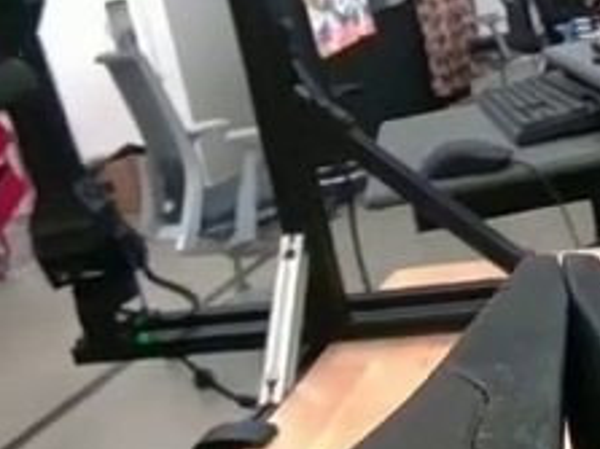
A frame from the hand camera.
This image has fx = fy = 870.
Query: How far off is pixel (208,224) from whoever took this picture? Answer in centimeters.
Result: 313.3 centimeters
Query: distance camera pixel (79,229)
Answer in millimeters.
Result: 900 millimeters
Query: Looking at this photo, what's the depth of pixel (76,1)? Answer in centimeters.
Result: 505.0 centimeters
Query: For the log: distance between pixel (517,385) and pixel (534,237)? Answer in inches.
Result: 38.0 inches
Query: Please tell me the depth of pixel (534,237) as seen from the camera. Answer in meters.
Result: 1.000 meters
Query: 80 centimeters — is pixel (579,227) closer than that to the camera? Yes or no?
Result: no
